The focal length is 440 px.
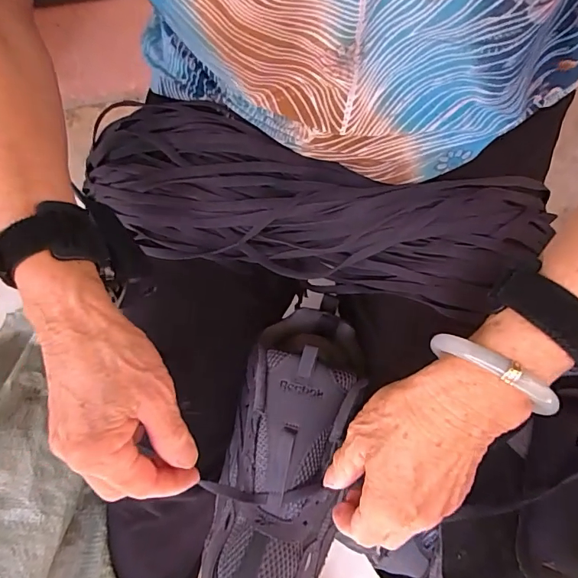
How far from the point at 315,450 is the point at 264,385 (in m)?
0.062

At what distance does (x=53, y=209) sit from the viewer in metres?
0.239

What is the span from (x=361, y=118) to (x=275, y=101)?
60 mm

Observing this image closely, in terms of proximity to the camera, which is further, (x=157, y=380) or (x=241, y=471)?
(x=241, y=471)

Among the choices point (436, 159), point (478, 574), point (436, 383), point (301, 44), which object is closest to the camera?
point (436, 383)

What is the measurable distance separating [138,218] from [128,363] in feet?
0.504

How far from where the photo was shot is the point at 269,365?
13.73 inches

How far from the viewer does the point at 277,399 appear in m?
0.334

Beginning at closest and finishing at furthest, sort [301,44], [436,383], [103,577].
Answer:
[436,383]
[301,44]
[103,577]

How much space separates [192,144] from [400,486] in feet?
0.881

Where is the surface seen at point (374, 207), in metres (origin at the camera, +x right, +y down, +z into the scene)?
(0.064, -0.061, 0.328)

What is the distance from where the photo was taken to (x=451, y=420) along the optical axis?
222 mm

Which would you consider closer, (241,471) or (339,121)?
(339,121)

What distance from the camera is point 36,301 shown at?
23.1 cm

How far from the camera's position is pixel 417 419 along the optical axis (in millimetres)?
227

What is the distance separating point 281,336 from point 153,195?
0.169 m

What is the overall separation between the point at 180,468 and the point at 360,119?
25.6cm

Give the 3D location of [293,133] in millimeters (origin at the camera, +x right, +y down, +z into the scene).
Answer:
(3, -115, 323)

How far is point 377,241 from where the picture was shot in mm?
328

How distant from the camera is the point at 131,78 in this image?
758mm

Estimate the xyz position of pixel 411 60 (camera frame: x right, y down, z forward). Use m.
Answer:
(0.074, -0.139, 0.266)

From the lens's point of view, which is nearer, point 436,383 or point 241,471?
point 436,383

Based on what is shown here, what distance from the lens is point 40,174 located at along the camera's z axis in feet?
0.793
